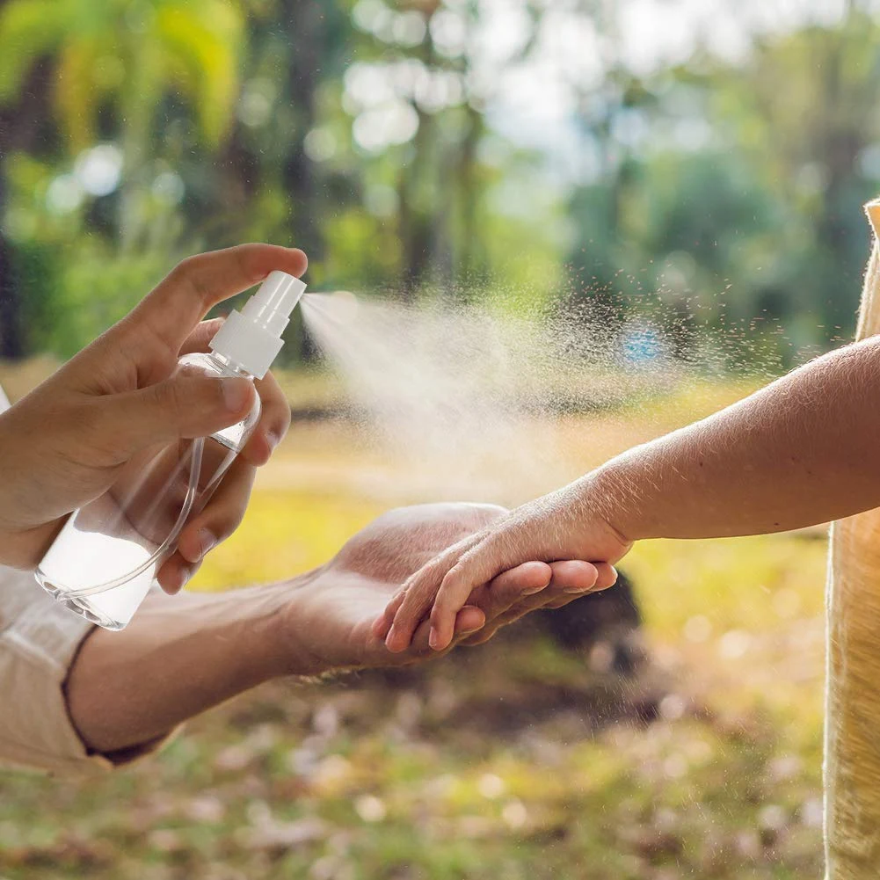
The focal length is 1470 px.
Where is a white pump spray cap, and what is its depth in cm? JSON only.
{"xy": [259, 324], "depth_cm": 58.8}
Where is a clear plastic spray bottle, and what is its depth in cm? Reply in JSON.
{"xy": [163, 478], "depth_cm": 63.7}
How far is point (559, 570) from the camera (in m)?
0.58
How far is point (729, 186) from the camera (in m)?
0.70
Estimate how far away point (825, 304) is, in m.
0.67
